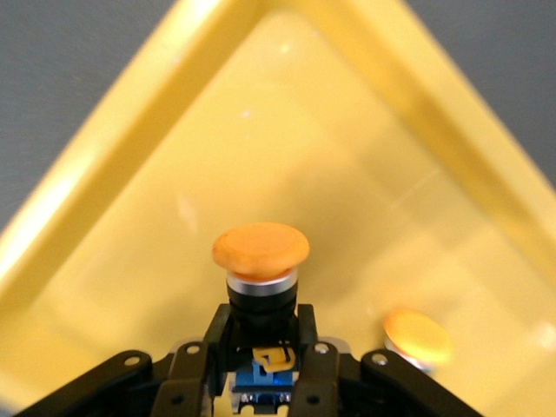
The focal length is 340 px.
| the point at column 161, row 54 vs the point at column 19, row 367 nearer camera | The point at column 161, row 54 |
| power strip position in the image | Can't see any power strip |
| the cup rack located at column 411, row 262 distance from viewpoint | Cup rack not found |
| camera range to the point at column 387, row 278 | 204 mm |
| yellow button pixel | column 261, row 261 |
